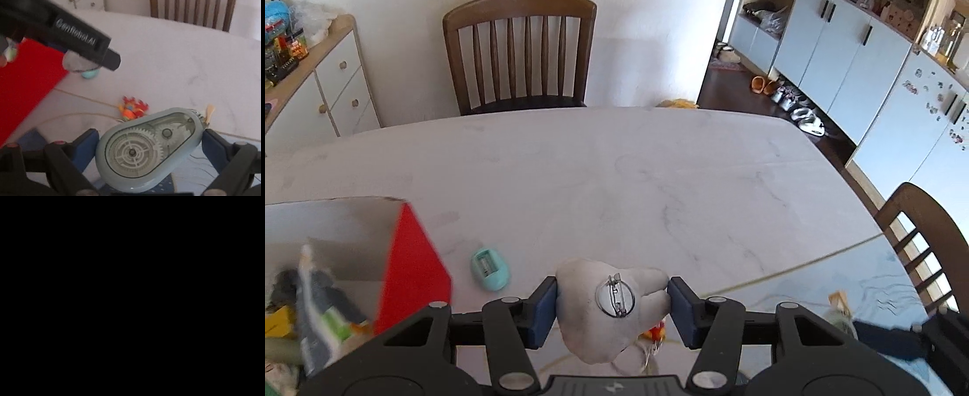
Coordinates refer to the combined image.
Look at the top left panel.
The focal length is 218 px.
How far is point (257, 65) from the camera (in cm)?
39.6
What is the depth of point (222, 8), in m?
1.031
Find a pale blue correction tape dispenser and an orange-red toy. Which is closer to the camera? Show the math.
Pale blue correction tape dispenser: at (148, 151), depth ≈ 12.8 cm
Orange-red toy: at (133, 109), depth ≈ 30.1 cm
Compare the depths: 12.8 < 30.1
Answer: pale blue correction tape dispenser
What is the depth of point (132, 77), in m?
0.371
